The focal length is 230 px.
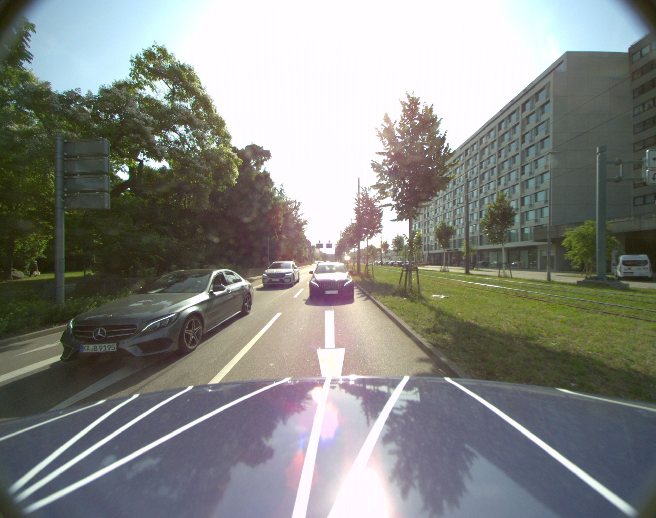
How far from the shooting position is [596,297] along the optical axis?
30.5ft

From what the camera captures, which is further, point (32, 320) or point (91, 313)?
point (91, 313)

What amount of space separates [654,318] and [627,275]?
78.7 ft

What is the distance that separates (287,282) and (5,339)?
977cm

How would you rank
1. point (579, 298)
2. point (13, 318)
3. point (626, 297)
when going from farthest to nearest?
point (626, 297) > point (579, 298) > point (13, 318)

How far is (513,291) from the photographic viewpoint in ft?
35.7

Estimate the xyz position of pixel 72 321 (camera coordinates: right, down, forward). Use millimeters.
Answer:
(-7074, 1658, 6354)

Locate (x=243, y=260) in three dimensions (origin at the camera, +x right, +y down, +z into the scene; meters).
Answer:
(-8.53, -0.06, 22.95)

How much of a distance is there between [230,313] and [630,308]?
11.9 metres

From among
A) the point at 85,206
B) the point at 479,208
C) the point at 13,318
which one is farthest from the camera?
the point at 479,208

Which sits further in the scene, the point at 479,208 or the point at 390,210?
the point at 479,208

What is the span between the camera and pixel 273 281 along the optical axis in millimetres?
13574

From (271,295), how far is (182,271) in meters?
5.96

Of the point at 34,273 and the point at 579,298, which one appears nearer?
the point at 579,298

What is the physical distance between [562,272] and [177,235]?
46474 mm

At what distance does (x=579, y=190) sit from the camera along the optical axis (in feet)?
118

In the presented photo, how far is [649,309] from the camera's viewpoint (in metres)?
7.09

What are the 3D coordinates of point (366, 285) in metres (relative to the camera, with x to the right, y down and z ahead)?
(2.05, 1.33, 12.78)

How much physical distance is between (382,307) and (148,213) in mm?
20927

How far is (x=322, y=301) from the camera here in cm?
934

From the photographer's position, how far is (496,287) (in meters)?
12.7

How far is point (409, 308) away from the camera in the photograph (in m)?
7.10

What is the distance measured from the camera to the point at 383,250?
5980 cm
